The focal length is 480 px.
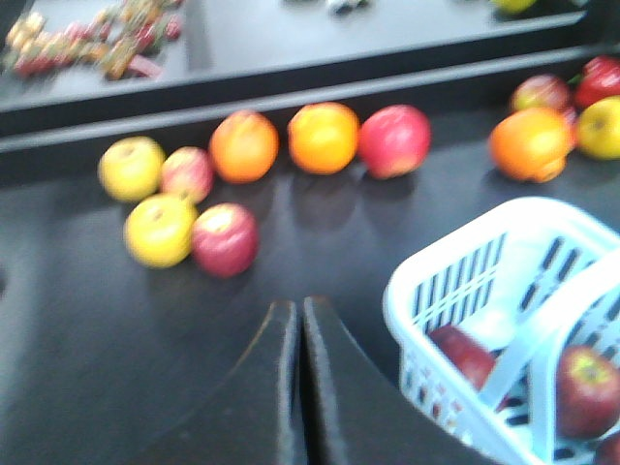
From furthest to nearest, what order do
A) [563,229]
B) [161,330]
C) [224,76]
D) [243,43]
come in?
[243,43] → [224,76] → [161,330] → [563,229]

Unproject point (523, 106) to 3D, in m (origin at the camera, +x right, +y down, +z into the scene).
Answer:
(0.327, -0.157, 0.697)

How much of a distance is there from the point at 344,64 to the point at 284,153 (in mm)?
191

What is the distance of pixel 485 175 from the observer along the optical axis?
0.68 meters

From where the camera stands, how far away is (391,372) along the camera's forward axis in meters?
0.48

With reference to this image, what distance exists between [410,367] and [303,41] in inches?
29.39

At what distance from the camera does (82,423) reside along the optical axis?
45.9cm

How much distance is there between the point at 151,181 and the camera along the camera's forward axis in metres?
0.65

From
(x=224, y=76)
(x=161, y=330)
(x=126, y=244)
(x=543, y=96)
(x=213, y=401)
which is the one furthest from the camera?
(x=224, y=76)

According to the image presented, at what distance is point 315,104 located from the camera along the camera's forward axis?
2.342ft

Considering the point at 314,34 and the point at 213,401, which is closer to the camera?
the point at 213,401

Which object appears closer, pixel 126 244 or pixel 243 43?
pixel 126 244

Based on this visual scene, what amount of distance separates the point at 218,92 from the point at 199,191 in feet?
0.74

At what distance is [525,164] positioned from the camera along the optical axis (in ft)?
2.02

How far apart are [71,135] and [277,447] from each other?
27.78 inches

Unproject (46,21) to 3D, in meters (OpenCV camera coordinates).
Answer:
(-0.553, -0.432, 1.086)

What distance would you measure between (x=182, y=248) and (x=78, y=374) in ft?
0.54

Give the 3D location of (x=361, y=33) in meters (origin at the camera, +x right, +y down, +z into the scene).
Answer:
(0.134, -0.369, 0.981)

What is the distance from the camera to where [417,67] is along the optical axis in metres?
0.82

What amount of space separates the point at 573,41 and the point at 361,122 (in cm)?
40.7

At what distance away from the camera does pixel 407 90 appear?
2.396 ft

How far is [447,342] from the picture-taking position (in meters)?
0.42

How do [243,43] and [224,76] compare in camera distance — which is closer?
[224,76]
